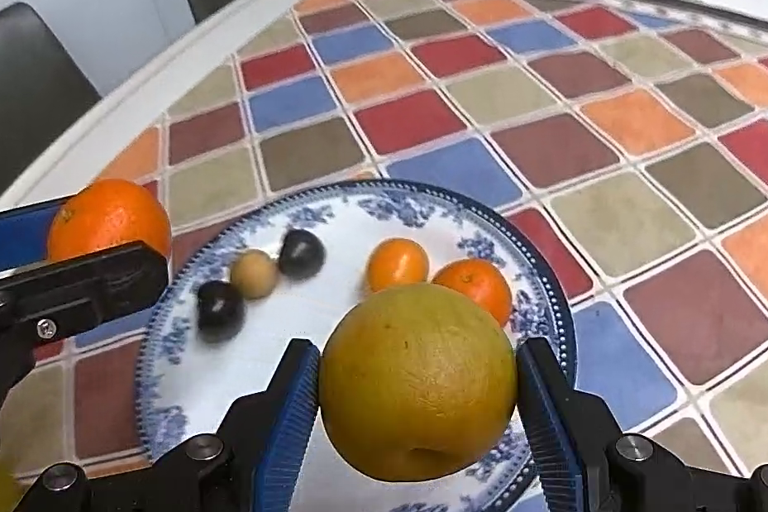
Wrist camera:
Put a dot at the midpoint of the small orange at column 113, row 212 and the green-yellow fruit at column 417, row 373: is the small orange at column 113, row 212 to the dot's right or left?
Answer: left
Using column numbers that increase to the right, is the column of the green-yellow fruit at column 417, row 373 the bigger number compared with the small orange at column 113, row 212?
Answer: yes
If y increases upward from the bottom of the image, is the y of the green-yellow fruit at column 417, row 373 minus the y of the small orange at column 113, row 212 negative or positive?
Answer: negative
